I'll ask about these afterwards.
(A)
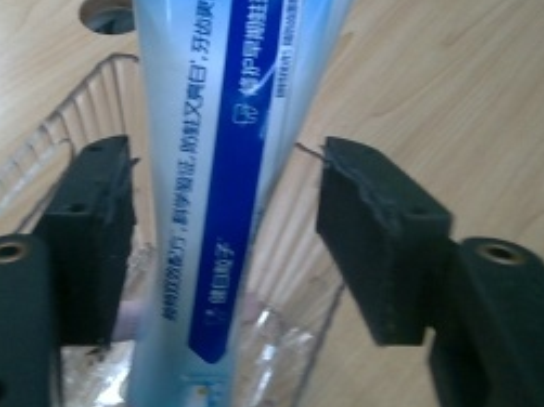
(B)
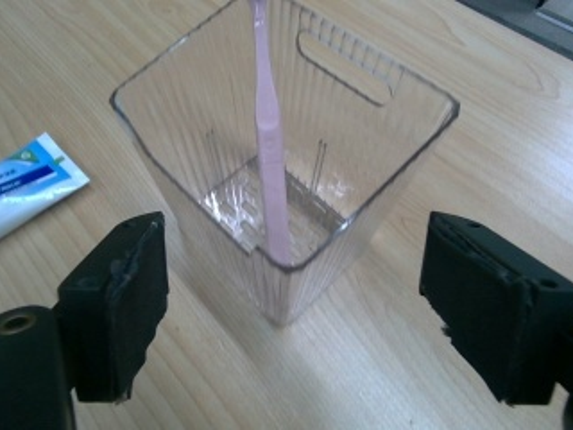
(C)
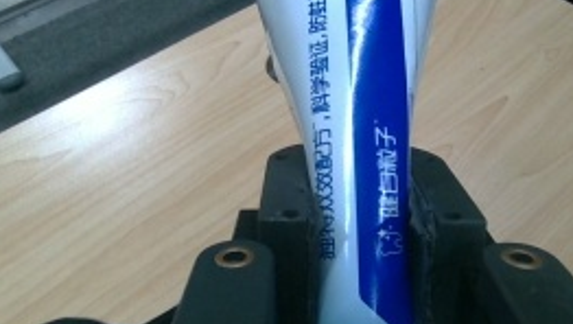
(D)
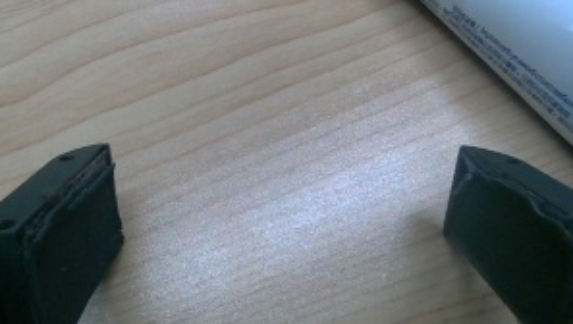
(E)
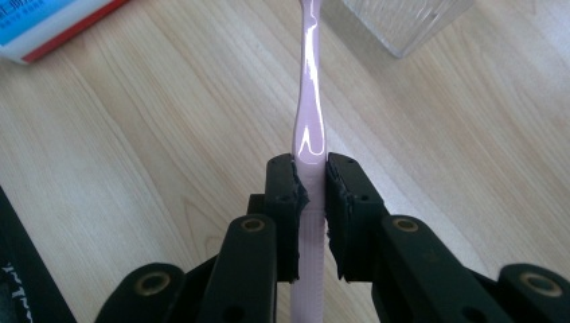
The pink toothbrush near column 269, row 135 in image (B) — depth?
~7.2 inches
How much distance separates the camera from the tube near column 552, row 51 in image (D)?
~4.3 inches
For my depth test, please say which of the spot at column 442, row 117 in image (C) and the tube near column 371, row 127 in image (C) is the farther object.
The spot at column 442, row 117 in image (C)
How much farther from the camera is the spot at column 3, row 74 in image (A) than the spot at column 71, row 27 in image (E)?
2.3 inches
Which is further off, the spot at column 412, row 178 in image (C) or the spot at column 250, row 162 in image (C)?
The spot at column 250, row 162 in image (C)
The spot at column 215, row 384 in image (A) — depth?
~4.7 inches
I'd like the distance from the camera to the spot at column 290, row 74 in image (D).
~5.0 inches
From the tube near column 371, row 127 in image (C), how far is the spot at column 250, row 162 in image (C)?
~9.4 inches
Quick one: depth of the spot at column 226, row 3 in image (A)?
~3.2 inches
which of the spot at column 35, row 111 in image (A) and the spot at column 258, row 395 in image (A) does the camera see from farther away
The spot at column 35, row 111 in image (A)
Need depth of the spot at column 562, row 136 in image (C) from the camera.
~13.0 inches
